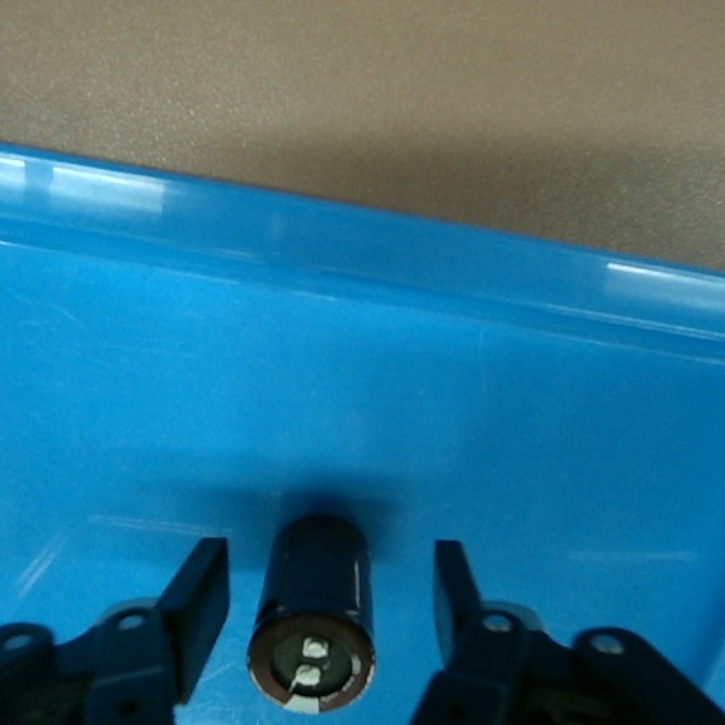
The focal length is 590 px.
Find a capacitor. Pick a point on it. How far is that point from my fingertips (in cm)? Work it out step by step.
Where the fingertips would meet: at (329, 590), depth ≈ 16.4 cm
Capacitor: at (316, 613), depth ≈ 13.4 cm
Forward = object depth − fingertip depth = 13.4 − 16.4 = -3.0 cm
Right of the fingertips ≈ -0.1 cm
Down from the fingertips ≈ -0.6 cm
Straight-line distance = √(forward² + right² + down²) = √((-3.0)² + (-0.1)² + (-0.6)²) = 3.1 cm
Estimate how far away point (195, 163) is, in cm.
14.2
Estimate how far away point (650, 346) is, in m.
0.158
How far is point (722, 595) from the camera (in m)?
0.184
